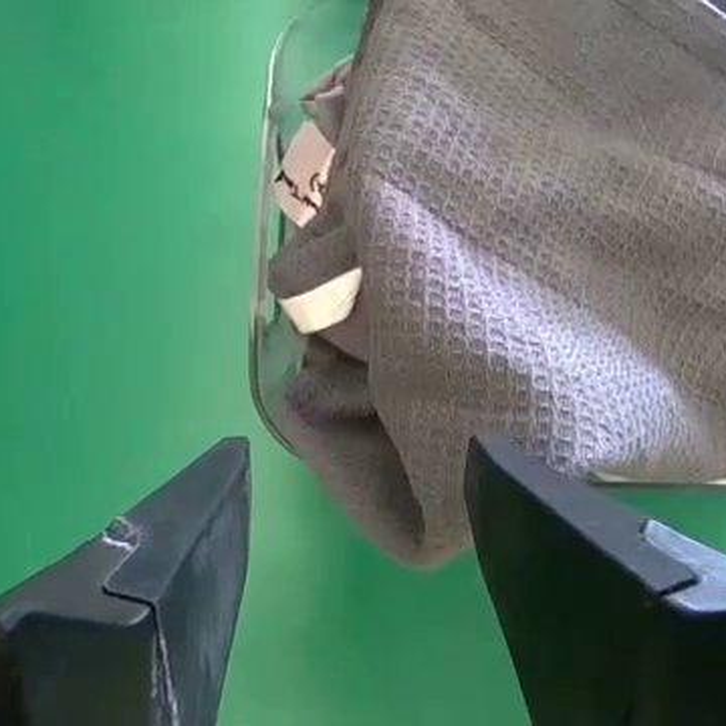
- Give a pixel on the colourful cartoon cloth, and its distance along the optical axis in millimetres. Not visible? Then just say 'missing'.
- missing
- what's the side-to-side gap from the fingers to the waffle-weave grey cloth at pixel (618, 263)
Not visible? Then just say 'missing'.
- right 74 millimeters
